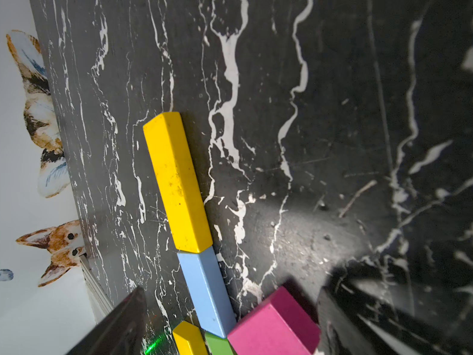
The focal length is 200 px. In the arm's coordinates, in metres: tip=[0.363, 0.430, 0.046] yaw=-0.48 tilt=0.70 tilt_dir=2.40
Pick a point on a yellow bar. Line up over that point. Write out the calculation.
Yellow bar: at (177, 184)
Going straight down, the gripper lands at: (266, 263)
Offset right in the image ≈ -0.058 m
Offset up in the image ≈ 0.036 m
Image right, in the arm's axes = (cos(yaw), sin(yaw)) = (cos(-0.48), sin(-0.48)) = (0.887, -0.462)
Image up, in the arm's axes = (-sin(yaw), cos(yaw)) = (0.462, 0.887)
Move = offset right × image right + offset up × image up = -0.058 × (0.887, -0.462) + 0.036 × (0.462, 0.887) = (-0.035, 0.059) m
Goal = tip + move = (0.363, 0.430) + (-0.035, 0.059) = (0.328, 0.489) m
Distance to move = √((-0.035)² + 0.059²) = 0.069 m
Lined up before moving (within 0.02 m)? 0.069 ≥ 0.02, so no
